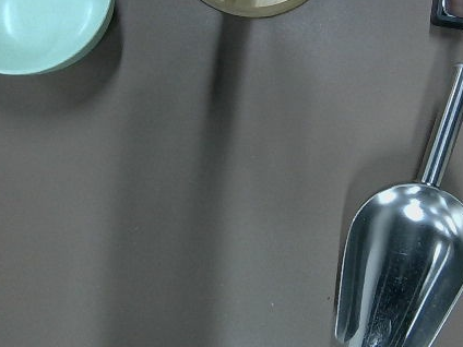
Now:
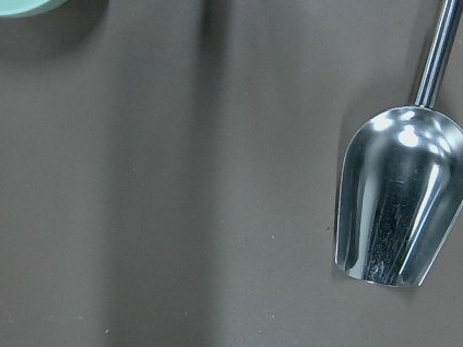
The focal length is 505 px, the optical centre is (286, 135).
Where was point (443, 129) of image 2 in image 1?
[449, 206]
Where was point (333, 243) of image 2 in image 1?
[333, 314]
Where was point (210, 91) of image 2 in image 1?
[217, 153]
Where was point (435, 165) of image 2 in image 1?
[439, 241]
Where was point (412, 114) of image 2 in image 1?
[418, 188]
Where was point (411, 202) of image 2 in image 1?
[413, 275]
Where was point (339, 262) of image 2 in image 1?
[338, 333]
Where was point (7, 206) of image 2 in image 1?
[6, 261]
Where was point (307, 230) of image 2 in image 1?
[307, 299]
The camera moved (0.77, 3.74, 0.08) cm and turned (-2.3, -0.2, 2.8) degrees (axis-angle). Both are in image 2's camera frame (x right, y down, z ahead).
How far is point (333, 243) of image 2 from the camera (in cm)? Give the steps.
In image 1: (333, 314)
Lens distortion: small
With the camera's turn undone = (333, 314) rotated by (2.3, 0.2, -2.8) degrees = (342, 289)
Disparity in y = 289 - 243 = 46 px
Pixels from centre = 289 - 135 = 154 px
Depth = (focal length * move down - pixels from centre * move ahead) / disparity = (505 * 3.74 - 154 * 0.08) / 46 = (1888.7 - 12.32) / 46 = 1876.38 / 46 = 40.8 cm
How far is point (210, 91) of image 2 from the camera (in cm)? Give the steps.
In image 1: (217, 153)
Lens distortion: small
With the camera's turn undone = (217, 153) rotated by (2.3, 0.2, -2.8) degrees = (219, 136)
Disparity in y = 136 - 91 = 45 px
Pixels from centre = 136 - 135 = 1 px
Depth = (focal length * move down - pixels from centre * move ahead) / disparity = (505 * 3.74 - 1 * 0.08) / 45 = (1888.7 - 0.08) / 45 = 1888.62 / 45 = 42.0 cm
